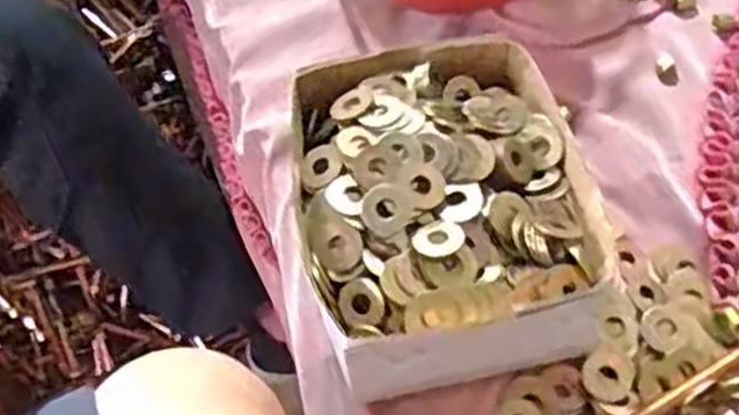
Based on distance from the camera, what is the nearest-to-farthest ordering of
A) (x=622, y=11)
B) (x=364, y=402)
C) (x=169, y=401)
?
(x=169, y=401) → (x=364, y=402) → (x=622, y=11)

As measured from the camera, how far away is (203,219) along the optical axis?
3.048 feet

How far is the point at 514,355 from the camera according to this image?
43.1cm

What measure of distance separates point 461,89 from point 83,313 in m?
0.60

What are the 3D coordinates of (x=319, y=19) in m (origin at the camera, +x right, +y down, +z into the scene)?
(-0.034, -0.128, 0.589)

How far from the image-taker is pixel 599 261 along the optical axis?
420mm

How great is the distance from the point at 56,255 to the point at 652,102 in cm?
64.0

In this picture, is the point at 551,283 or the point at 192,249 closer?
the point at 551,283

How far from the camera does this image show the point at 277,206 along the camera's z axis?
530 mm

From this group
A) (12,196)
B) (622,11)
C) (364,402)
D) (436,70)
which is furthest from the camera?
(12,196)

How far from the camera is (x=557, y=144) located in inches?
18.11

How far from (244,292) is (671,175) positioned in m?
0.55

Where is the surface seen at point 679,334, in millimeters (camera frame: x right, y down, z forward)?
(158, 65, 452)

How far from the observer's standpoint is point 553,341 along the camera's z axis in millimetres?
427

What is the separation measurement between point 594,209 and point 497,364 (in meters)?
0.09

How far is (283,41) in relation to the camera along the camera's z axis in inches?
23.06

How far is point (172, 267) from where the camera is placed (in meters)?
0.95

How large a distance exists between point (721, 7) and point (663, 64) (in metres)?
0.07

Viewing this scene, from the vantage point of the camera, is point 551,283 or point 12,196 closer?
point 551,283

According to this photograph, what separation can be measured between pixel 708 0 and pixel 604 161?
0.551 ft

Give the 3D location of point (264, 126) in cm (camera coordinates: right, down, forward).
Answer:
(-6.7, -5.1, 55.3)

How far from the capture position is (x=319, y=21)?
58.8 cm

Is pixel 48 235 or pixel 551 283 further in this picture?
pixel 48 235
